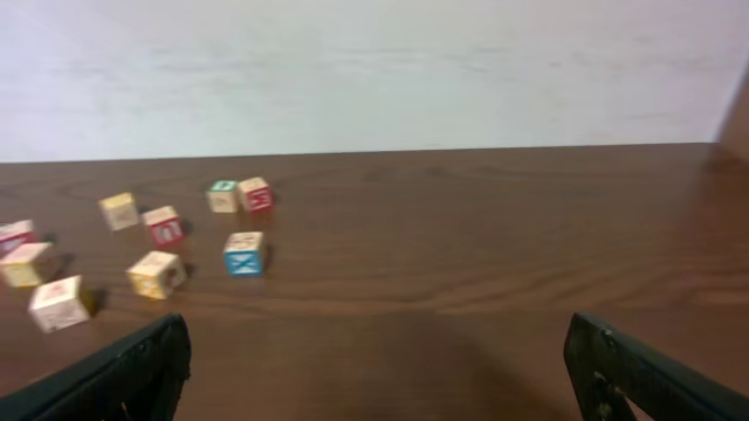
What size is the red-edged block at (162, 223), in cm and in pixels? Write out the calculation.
True span ≈ 4.1 cm
Endpoints: (158, 209), (170, 244)
Span in the image = √((170 − 158)² + (244 − 209)²) = 37 px
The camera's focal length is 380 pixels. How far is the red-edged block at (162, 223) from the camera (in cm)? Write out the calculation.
Distance = focal length × true span / span in the image = 380 × 4.1 / 37 = 42.1 cm
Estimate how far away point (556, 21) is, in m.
0.513
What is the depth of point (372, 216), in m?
0.450
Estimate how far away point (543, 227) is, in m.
0.423
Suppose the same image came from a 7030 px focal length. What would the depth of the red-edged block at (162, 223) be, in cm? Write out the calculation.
Distance = focal length × true span / span in the image = 7030 × 4.1 / 37 = 779.0 cm
